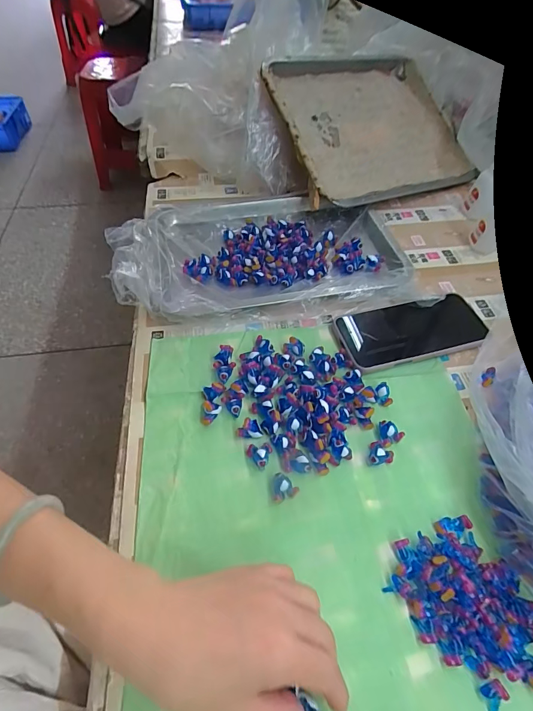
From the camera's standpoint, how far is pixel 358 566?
28.1 cm

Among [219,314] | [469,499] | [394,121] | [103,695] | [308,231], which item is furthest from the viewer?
[394,121]

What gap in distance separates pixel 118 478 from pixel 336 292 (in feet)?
0.948

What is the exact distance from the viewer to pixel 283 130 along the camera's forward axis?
1.777ft

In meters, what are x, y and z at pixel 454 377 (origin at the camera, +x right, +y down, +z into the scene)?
(0.193, 0.023, 0.390)

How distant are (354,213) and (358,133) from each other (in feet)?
0.534

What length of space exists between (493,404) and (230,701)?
304 mm

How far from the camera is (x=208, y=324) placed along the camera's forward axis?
0.416m

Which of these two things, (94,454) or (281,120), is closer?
(281,120)

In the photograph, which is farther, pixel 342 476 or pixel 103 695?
pixel 342 476

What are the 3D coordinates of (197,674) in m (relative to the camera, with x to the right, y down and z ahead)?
(-0.033, 0.154, 0.184)

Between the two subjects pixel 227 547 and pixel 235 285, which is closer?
pixel 227 547

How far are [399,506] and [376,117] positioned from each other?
609mm

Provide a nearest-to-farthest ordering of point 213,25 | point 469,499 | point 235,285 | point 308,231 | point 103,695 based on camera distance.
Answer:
point 103,695
point 469,499
point 235,285
point 308,231
point 213,25

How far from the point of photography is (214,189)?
23.66 inches

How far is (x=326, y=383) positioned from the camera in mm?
371

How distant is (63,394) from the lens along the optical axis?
4.027 feet

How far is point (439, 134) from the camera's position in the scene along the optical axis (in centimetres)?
65.1

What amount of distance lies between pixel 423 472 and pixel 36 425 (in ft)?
3.946

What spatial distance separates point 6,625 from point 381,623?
0.277 meters

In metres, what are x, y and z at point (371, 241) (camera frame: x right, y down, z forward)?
(0.142, -0.154, 0.517)

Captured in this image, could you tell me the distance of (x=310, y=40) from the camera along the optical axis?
0.627 m

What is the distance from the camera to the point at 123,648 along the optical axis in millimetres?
189
